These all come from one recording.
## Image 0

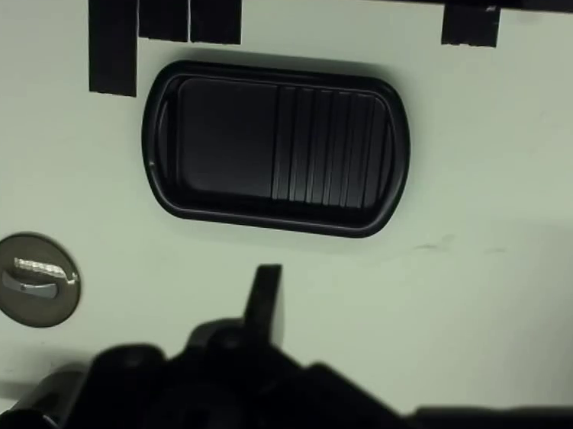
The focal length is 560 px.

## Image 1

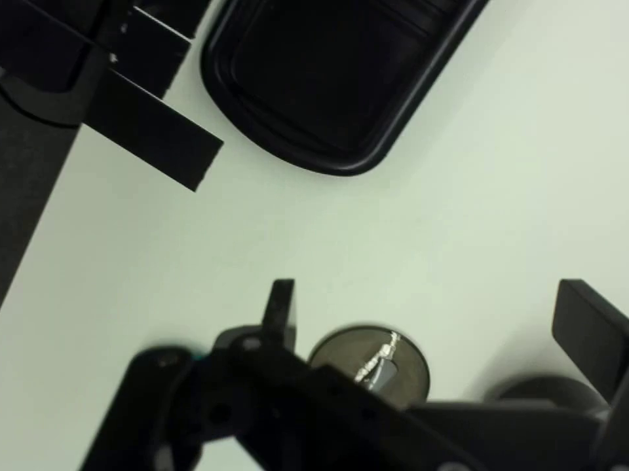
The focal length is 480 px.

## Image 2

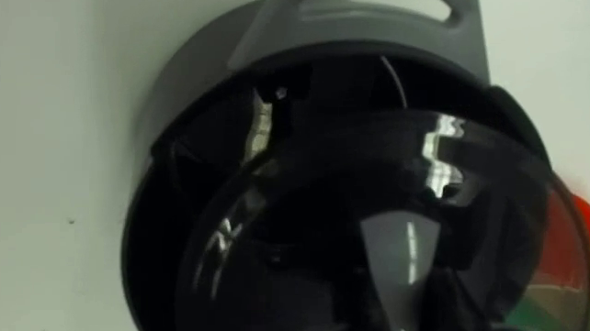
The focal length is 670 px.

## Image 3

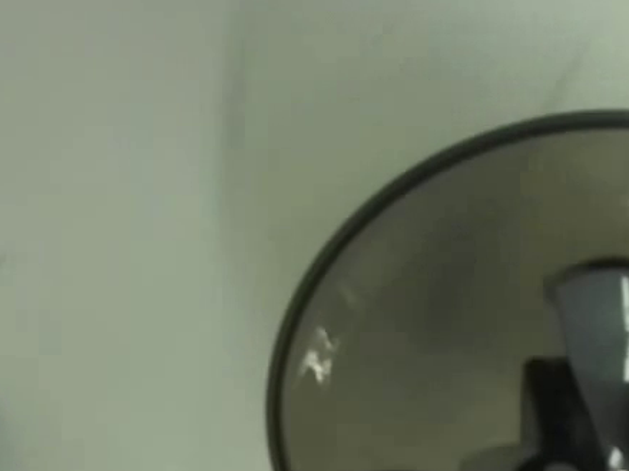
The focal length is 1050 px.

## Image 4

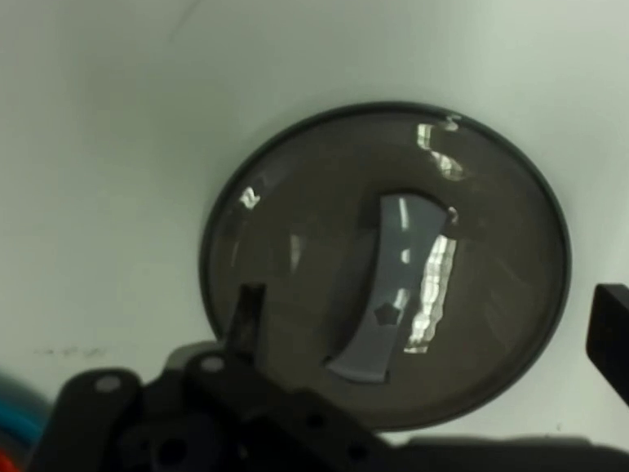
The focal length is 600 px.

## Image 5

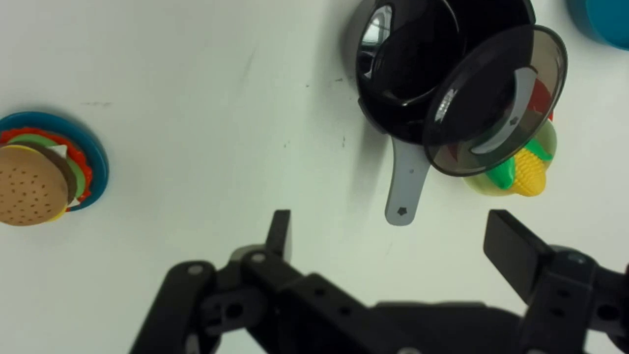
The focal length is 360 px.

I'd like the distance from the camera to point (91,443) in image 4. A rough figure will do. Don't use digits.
nine centimetres
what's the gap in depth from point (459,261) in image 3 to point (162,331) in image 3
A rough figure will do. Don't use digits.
seven centimetres
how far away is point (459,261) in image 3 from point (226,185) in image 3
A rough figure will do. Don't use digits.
seven centimetres
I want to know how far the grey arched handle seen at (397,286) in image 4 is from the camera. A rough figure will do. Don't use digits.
nineteen centimetres
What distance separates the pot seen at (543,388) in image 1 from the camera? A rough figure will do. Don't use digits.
thirty-nine centimetres
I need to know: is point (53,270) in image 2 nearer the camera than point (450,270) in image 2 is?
no
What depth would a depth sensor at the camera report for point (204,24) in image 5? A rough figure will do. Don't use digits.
twenty-nine centimetres
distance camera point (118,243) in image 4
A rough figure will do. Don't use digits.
nineteen centimetres
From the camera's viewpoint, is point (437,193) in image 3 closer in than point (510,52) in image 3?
yes
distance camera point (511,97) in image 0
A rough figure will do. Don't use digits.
fifty-three centimetres
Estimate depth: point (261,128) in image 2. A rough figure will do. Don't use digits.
sixteen centimetres
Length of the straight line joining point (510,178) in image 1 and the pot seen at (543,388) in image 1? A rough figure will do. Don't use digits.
eighteen centimetres
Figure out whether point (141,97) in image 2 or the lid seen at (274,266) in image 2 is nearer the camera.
the lid seen at (274,266) in image 2
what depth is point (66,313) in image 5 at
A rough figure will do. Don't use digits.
forty-one centimetres
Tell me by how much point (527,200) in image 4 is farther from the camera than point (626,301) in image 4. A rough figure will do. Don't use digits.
three centimetres
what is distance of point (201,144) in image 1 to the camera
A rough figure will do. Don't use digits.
forty centimetres
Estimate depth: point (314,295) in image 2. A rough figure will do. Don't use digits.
sixteen centimetres
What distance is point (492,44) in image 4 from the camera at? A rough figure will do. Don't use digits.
sixteen centimetres
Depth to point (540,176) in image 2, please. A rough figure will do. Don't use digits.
sixteen centimetres
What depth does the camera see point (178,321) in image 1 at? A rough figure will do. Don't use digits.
forty-four centimetres
